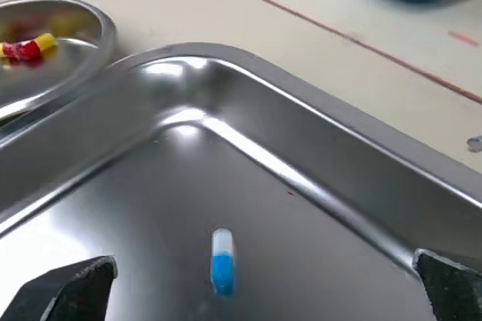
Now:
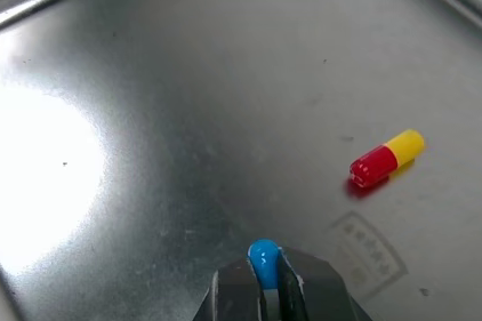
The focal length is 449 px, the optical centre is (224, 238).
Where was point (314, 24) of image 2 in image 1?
[202, 241]
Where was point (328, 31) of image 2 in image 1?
[213, 247]
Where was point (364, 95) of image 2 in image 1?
[243, 306]
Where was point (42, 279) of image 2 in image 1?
out of view
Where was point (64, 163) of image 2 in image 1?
out of view
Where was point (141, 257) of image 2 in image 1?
out of view
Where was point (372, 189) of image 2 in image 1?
out of view
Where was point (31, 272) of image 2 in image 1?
out of view
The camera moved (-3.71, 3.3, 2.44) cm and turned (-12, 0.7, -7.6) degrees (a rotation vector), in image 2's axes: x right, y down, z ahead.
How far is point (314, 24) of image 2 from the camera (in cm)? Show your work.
In image 1: (202, 241)
Lens distortion: small
With the camera's turn undone = (202, 241) rotated by (12, -0.7, 7.6) degrees = (202, 143)
Shift in y = 143 − 24 = 119 px
Pixels from centre = 143 − 238 = -95 px
Depth = (focal length × move down − pixels from centre × move ahead) ÷ shift = (449 × 3.3 − (-95) × 2.44) ÷ 119 = (1481.7 − (-231.8)) ÷ 119 = 1713.5 ÷ 119 = 14.4 cm
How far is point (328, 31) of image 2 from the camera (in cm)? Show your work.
In image 1: (213, 247)
Lens distortion: small
With the camera's turn undone = (213, 247) rotated by (12, -0.7, 7.6) degrees = (212, 150)
Shift in y = 150 − 31 = 119 px
Pixels from centre = 150 − 238 = -88 px
Depth = (focal length × move down − pixels from centre × move ahead) ÷ shift = (449 × 3.3 − (-88) × 2.44) ÷ 119 = (1481.7 − (-214.72)) ÷ 119 = 1696.42 ÷ 119 = 14.3 cm
